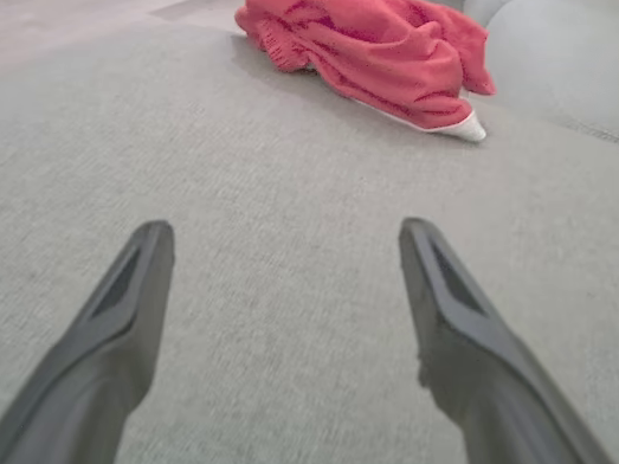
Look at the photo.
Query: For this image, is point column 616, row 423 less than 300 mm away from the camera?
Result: Yes
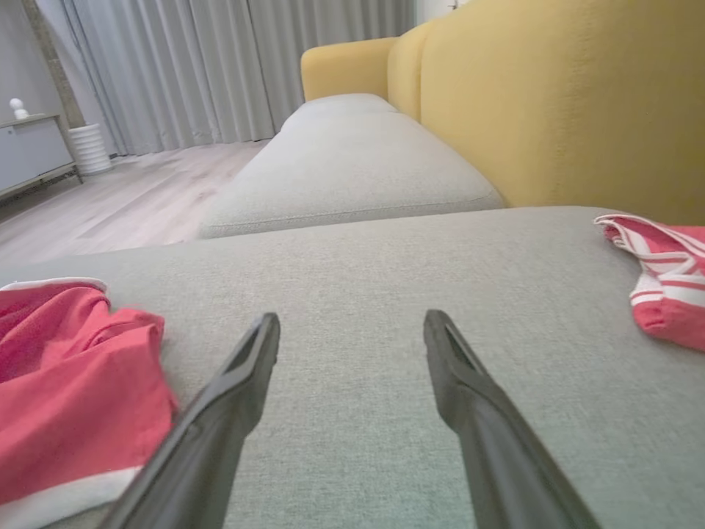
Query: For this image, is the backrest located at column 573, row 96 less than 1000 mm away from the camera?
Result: Yes
